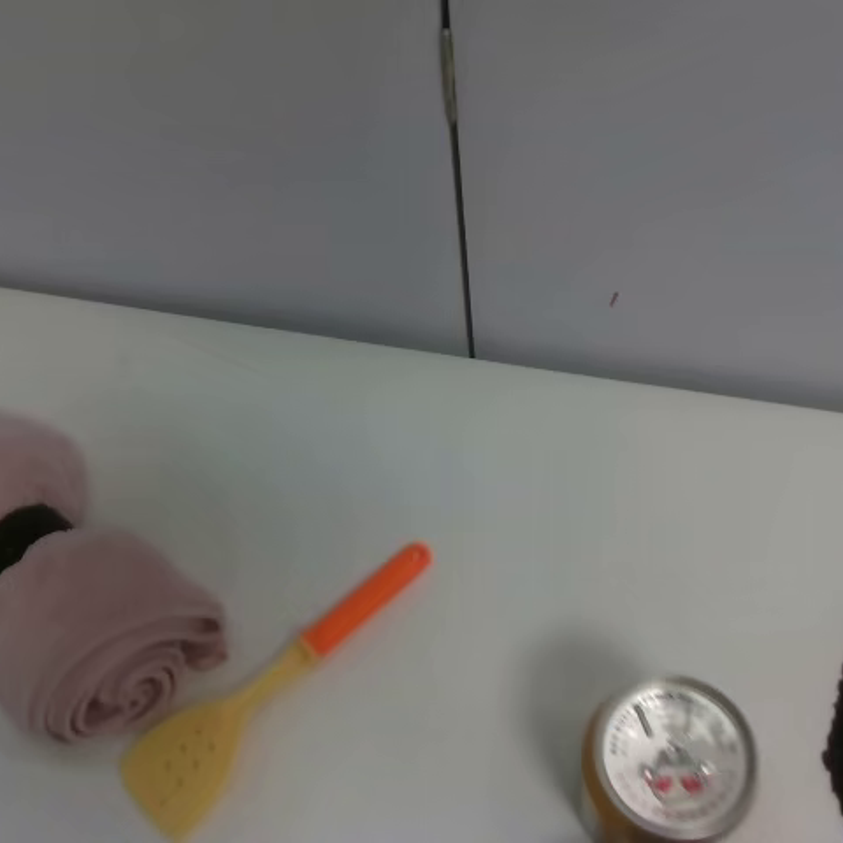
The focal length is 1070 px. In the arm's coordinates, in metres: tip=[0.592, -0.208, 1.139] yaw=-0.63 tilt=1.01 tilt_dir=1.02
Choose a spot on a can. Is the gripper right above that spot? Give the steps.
Can: at (671, 764)
Spot straight below the gripper: below the picture
Error right in the picture: about 0.078 m
Error up in the picture: about 0.078 m
Picture right, in the arm's axes = (cos(yaw), sin(yaw)) = (cos(-0.63), sin(-0.63)) = (0.808, -0.589)
Picture up, in the arm's axes = (-sin(yaw), cos(yaw)) = (0.589, 0.808)
Move = error right * picture right + error up * picture up = 0.078 * (0.808, -0.589) + 0.078 * (0.589, 0.808) = (0.109, 0.017) m
New position = tip + move = (0.592, -0.208) + (0.109, 0.017) = (0.701, -0.191) m
Length of the move = sqrt(0.109^2 + 0.017^2) = 0.110 m
Lined up (within 0.02 m)? 0.110 >= 0.02, so no
